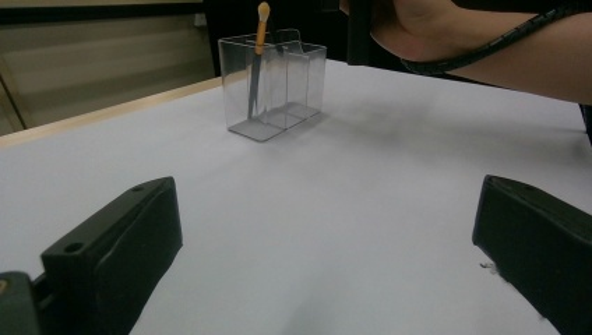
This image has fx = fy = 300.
true distance the surface at (x=172, y=13) to the surface at (x=439, y=278) = 1.422 m
sensor-to-surface at (x=377, y=14) distance = 0.317 m
the surface at (x=34, y=21) z distance from camera = 0.992 m
the surface at (x=154, y=34) → the surface at (x=377, y=14) length = 1.510 m
the surface at (x=439, y=278)-the surface at (x=522, y=123) closer to camera = the surface at (x=439, y=278)
